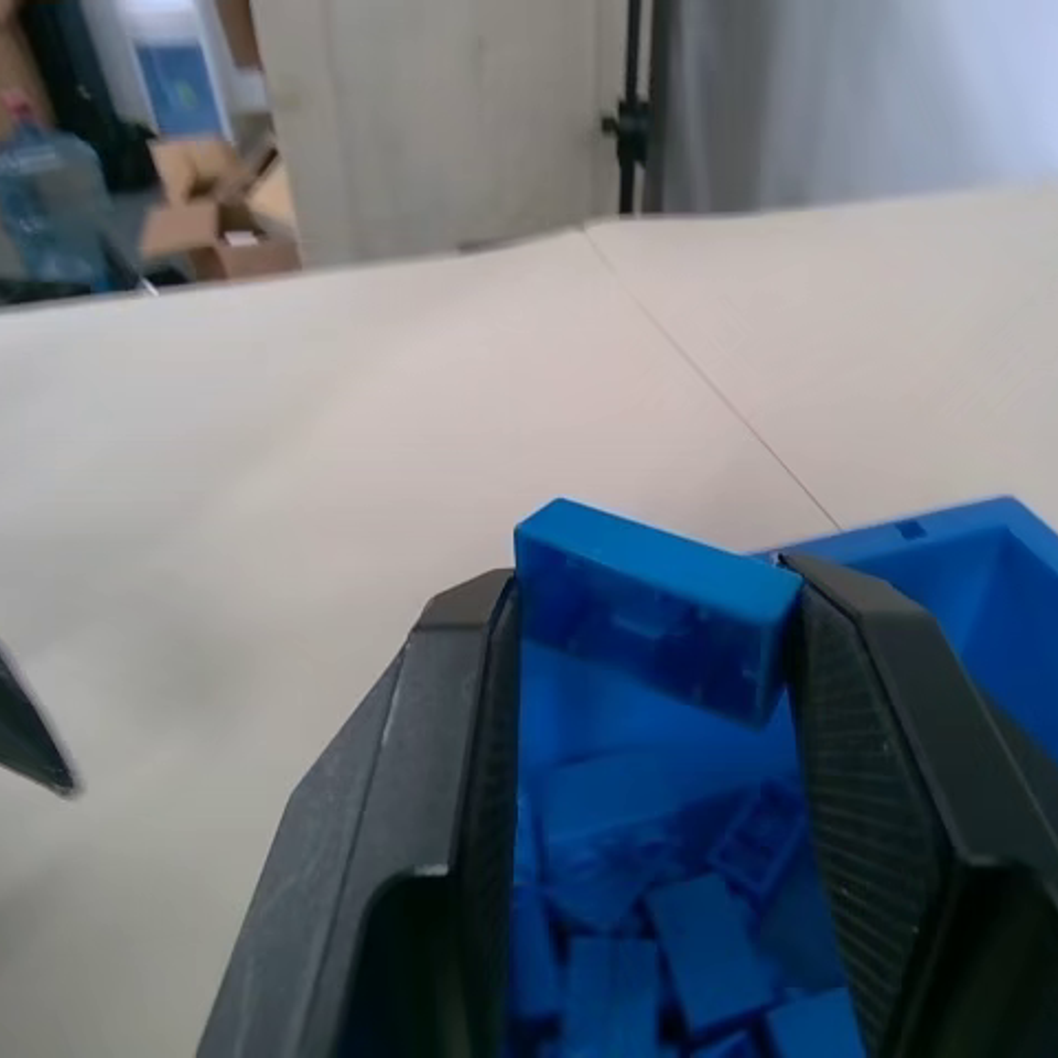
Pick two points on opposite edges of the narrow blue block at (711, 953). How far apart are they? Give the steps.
Physical span ≈ 1.8 cm
Endpoints: (669, 968), (749, 941)
Span in pixels = √((749 - 669)² + (968 - 941)²) = 84 px
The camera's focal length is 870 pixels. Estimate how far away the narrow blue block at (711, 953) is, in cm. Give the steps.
Depth = focal length · physical span / span in pixels = 870 · 1.8 / 84 = 18.6 cm
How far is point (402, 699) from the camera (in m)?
0.069
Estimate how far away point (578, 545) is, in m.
0.096
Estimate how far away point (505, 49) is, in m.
0.859
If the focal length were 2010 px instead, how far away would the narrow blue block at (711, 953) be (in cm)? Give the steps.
Depth = focal length · physical span / span in pixels = 2010 · 1.8 / 84 = 43.1 cm
